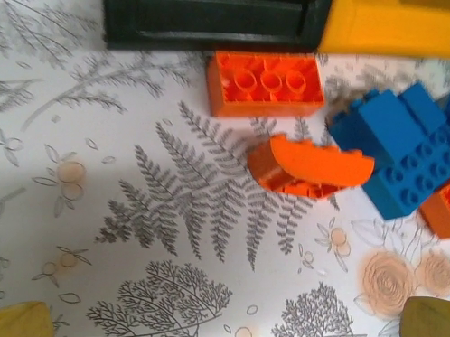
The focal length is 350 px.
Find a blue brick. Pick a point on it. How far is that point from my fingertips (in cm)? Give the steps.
Where the fingertips would meet: at (225, 315), depth: about 9.4 cm
Blue brick: at (424, 108), depth: about 21.6 cm
Ahead = object depth - fingertip depth = 21.6 - 9.4 = 12.2 cm
Right of the fingertips: about 12.5 cm
Down from the fingertips: about -8.3 cm
Total distance = sqrt(ahead^2 + right^2 + down^2) = sqrt(12.2^2 + 12.5^2 + (-8.3)^2) = 19.3 cm
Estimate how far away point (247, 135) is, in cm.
21.1
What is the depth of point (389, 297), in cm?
21.3
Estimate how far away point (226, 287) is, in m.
0.186
